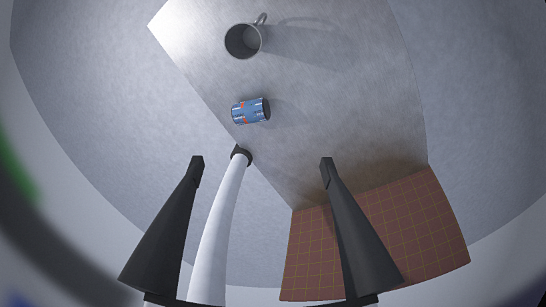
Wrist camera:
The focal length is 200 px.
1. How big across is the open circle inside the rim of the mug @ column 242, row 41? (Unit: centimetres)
8.8
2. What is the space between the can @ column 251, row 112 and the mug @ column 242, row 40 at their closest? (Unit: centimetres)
14.2
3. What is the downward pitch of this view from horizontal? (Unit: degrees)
51
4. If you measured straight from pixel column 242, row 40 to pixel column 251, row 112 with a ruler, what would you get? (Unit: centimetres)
22.0
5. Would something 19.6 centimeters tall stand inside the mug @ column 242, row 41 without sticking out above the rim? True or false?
False
